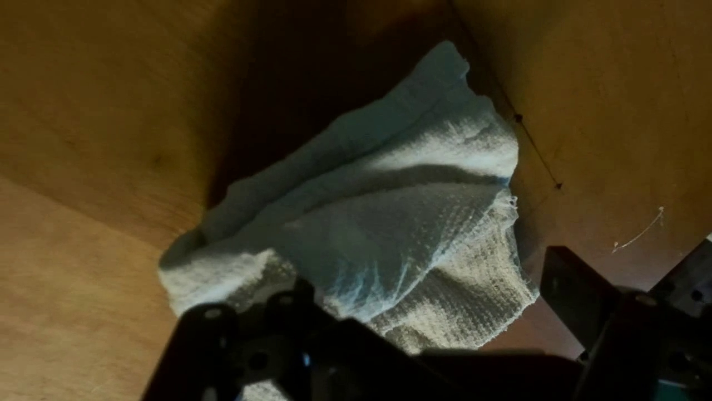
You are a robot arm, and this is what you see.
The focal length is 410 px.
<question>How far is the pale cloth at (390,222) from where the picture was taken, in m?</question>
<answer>0.165</answer>
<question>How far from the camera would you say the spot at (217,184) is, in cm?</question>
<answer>16.3</answer>
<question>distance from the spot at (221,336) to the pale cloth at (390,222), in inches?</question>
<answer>3.3</answer>
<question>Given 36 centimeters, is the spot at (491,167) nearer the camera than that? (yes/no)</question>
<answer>yes</answer>
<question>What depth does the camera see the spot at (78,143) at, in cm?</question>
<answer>13.6</answer>
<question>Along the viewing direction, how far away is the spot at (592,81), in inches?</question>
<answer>8.7</answer>
